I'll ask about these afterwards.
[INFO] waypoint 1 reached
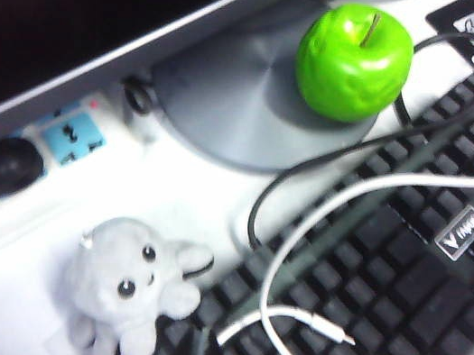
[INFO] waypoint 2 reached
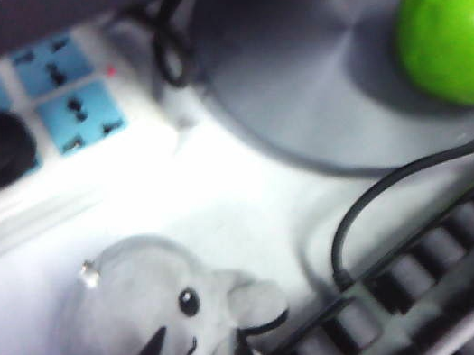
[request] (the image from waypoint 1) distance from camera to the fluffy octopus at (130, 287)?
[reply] The camera sees the fluffy octopus at (130, 287) at a depth of 21.0 cm.
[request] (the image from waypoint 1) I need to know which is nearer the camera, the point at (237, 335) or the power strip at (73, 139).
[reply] For the point at (237, 335) versus the power strip at (73, 139), closer to the camera is the point at (237, 335).
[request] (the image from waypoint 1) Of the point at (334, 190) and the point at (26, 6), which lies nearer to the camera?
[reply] In the comparison between the point at (334, 190) and the point at (26, 6), the closer to the camera is the point at (26, 6).
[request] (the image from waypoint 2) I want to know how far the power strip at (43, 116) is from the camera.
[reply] The camera sees the power strip at (43, 116) at a depth of 19.7 cm.
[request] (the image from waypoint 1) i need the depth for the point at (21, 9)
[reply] The estimated depth of the point at (21, 9) from the camera is 13.8 cm.
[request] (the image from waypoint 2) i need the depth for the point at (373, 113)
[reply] The point at (373, 113) has a depth from the camera of 22.7 cm.
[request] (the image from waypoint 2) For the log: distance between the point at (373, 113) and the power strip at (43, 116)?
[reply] The 3D distance between the point at (373, 113) and the power strip at (43, 116) comes to 17.1 cm.
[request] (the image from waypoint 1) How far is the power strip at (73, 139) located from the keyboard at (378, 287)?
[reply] The power strip at (73, 139) and the keyboard at (378, 287) are 22.1 cm apart.
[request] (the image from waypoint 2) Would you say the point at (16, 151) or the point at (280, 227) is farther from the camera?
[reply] Comparing how far the point at (16, 151) and the point at (280, 227) are from the camera, the farther is the point at (280, 227).
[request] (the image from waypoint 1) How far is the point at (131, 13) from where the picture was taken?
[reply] Looking through the camera, the point at (131, 13) is about 16.7 cm away.
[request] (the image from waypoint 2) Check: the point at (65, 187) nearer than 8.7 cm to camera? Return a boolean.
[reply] false
